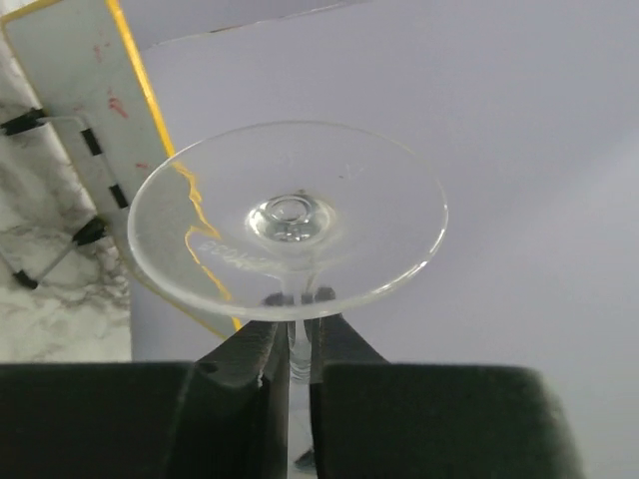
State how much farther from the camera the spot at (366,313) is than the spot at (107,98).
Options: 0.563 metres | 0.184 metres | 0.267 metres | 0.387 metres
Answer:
0.267 metres
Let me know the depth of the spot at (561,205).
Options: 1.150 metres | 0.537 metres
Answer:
0.537 metres
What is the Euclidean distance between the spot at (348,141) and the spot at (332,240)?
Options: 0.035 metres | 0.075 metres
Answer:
0.035 metres
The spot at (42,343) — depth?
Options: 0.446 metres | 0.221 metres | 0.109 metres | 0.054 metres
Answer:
0.446 metres
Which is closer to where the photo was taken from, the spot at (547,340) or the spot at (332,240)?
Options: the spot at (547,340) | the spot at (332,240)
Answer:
the spot at (332,240)
